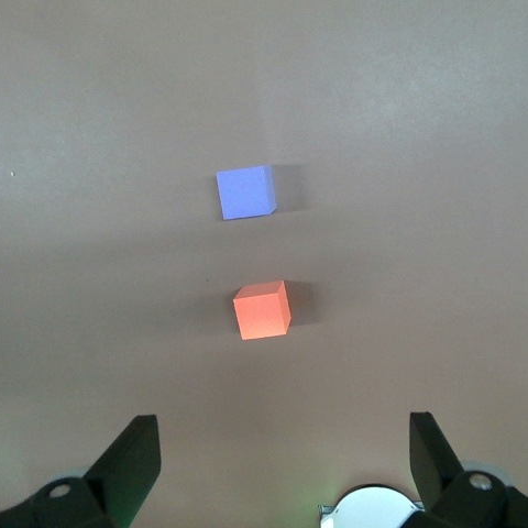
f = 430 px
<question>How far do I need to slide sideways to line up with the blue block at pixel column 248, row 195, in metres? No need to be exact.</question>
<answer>0.07 metres to the left.</answer>
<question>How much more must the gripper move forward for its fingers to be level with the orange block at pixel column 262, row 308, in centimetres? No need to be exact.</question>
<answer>Around 41 centimetres.</answer>
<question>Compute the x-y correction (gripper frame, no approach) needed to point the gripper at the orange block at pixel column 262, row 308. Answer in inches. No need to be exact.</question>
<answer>2 inches to the left and 2 inches down.</answer>
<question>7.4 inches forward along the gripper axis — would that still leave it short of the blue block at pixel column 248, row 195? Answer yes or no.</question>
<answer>Yes.</answer>
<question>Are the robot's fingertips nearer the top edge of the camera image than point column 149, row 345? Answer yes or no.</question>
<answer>No.</answer>
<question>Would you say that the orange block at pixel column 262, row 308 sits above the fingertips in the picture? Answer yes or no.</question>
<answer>Yes.</answer>
